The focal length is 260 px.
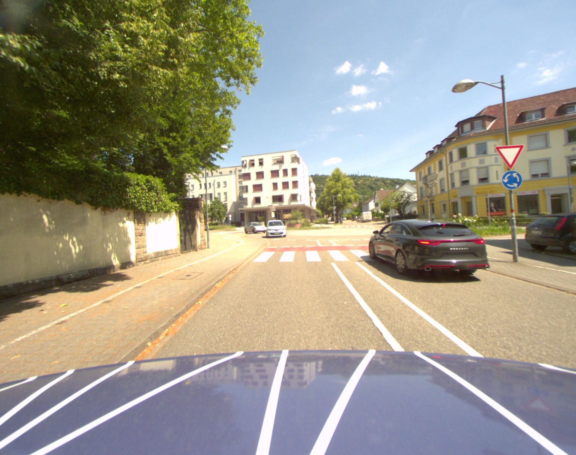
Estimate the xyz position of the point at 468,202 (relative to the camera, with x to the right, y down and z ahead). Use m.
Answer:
(23.72, -3.29, 34.07)

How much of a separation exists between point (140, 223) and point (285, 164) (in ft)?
167

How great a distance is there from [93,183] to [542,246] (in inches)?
585

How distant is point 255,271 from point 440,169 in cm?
4213

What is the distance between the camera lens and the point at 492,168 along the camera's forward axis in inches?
1234

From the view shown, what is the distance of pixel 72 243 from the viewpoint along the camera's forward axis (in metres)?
6.29

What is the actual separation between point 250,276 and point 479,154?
143 feet

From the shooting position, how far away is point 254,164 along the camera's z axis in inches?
2552

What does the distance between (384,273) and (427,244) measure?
7.08ft

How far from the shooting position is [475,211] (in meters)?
32.4

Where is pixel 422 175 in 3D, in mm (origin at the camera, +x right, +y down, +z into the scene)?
(25466, -9931, 48737)

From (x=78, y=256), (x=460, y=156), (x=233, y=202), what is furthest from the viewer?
(x=233, y=202)

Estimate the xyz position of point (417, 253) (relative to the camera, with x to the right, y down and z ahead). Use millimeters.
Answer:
(2909, 574, 5844)

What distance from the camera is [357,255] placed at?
1131 cm

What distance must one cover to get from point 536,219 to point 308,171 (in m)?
54.2

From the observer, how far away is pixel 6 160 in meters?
6.16

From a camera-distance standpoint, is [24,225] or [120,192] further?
[120,192]

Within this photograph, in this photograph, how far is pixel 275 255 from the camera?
12.1 m

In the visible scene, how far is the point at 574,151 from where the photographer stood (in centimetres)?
2827

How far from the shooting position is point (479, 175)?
32.1 metres

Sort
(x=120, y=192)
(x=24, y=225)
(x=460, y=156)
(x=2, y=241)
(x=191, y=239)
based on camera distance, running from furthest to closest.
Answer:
(x=460, y=156), (x=191, y=239), (x=120, y=192), (x=24, y=225), (x=2, y=241)

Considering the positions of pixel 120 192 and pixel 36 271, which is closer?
pixel 36 271

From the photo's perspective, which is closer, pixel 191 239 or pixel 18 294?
pixel 18 294
